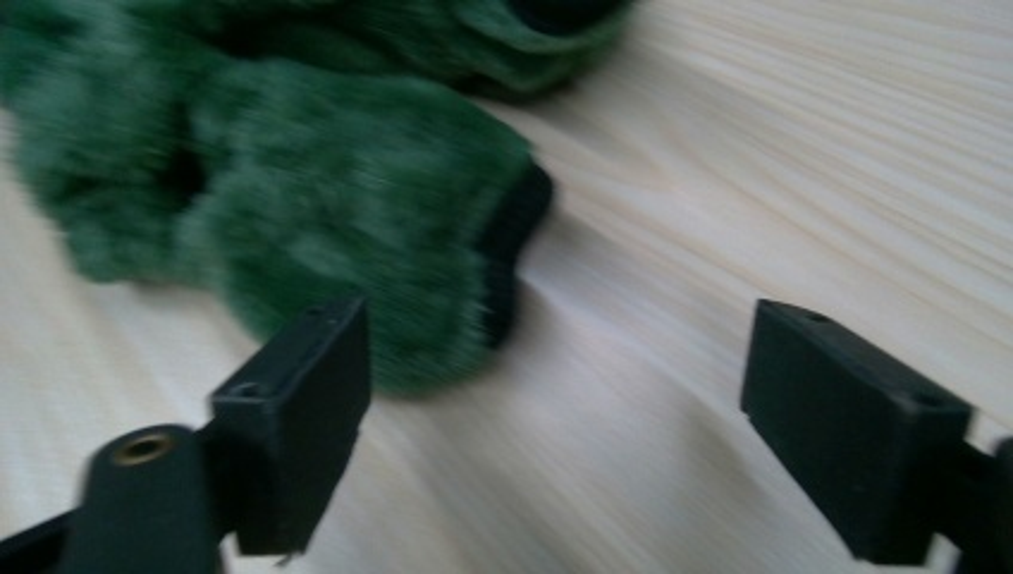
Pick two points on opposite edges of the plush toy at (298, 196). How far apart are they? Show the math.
True span ≈ 12.4 cm
Opposite edges: (37, 196), (550, 196)
Span in pixels = 550 - 37 = 513 px
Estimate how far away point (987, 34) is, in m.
0.175
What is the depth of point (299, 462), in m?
0.065
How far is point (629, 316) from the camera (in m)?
0.129
